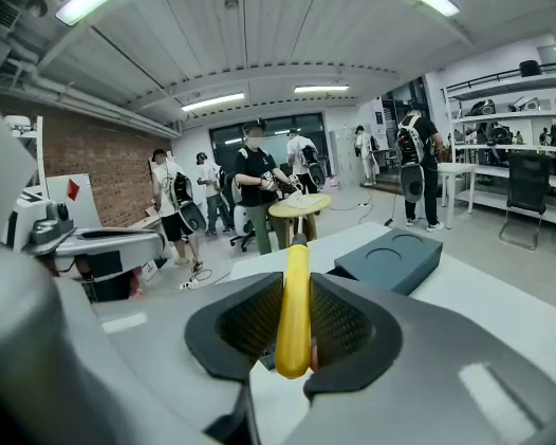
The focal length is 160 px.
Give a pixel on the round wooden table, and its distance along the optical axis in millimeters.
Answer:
(301,205), 1316 millimeters

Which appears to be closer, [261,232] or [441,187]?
[261,232]

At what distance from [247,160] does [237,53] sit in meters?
1.895

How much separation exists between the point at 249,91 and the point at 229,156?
2.128 meters

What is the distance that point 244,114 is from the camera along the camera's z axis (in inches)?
156.78

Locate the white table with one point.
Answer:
(501, 319)

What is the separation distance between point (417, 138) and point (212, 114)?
486.2 centimetres

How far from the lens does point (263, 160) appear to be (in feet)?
4.967

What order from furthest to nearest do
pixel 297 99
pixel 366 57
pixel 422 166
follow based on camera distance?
pixel 297 99 > pixel 366 57 > pixel 422 166

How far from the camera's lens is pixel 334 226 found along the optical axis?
2470 millimetres

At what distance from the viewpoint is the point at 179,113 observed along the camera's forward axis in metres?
3.155

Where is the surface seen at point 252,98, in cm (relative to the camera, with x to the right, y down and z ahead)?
(-74.1, -308.1, 333.7)

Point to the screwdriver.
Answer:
[292, 327]

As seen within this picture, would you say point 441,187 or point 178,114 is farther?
point 178,114

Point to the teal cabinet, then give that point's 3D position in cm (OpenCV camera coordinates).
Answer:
(391, 259), at (24.8, 9.0, 30.5)

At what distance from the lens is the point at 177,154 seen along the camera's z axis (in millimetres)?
4201

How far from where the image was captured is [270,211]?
4.714 feet

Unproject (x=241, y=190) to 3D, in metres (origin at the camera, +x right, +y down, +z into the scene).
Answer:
(-0.374, -0.316, 1.598)

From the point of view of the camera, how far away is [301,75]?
7.076ft

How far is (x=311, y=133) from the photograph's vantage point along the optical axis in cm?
448.8

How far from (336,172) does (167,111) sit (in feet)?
15.972
